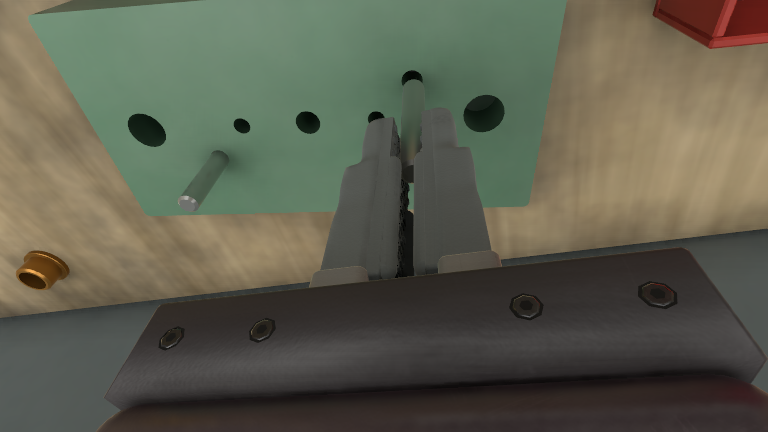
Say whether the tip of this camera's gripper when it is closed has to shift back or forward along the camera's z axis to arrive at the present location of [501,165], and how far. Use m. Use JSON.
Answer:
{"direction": "forward", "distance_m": 0.067}

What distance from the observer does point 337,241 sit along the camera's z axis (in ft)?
0.315

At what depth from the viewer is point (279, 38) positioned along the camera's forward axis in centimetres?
18.2

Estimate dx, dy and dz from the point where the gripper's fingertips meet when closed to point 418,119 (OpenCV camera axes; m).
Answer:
(0.002, -0.011, 0.002)

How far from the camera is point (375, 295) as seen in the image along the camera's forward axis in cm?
6.8

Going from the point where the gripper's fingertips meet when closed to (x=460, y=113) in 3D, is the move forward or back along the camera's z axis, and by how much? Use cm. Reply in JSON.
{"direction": "forward", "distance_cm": 4.9}

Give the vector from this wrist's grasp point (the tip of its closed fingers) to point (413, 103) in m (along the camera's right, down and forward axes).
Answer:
(0.001, -0.020, 0.012)

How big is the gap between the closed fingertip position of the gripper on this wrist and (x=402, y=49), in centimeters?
5.8

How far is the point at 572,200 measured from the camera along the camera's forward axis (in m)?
0.266

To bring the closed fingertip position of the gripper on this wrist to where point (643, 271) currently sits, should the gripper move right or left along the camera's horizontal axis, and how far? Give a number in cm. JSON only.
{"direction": "right", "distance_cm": 2.7}

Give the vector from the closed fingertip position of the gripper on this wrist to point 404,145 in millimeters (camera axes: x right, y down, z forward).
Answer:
(-4, 1, -10)

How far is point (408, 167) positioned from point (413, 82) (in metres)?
0.063

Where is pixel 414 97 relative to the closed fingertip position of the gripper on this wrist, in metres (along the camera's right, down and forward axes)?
(0.001, -0.023, 0.016)

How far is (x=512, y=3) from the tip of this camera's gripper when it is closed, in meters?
0.077

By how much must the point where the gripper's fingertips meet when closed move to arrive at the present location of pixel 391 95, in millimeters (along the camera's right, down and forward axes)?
(-8, -33, 45)

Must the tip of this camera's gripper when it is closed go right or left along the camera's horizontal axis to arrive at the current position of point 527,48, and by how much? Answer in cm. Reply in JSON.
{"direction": "right", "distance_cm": 5.2}

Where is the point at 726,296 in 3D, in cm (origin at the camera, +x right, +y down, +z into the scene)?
(20.8, 4.9, 24.3)

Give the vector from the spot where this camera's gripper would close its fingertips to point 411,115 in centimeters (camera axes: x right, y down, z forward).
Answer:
(-0.1, -1.3, 0.4)
